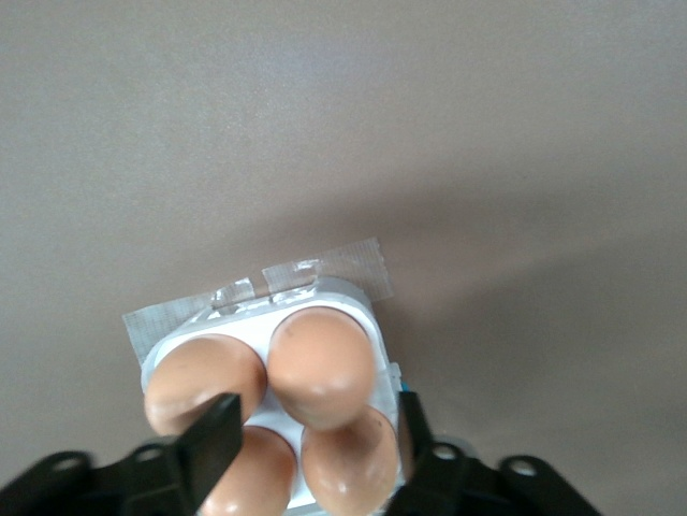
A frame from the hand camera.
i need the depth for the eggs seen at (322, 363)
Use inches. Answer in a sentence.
The camera is separated from the eggs seen at (322, 363) by 6.1 inches.
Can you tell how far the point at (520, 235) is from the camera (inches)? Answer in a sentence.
The range from the camera to the point at (520, 235) is 7.7 inches.
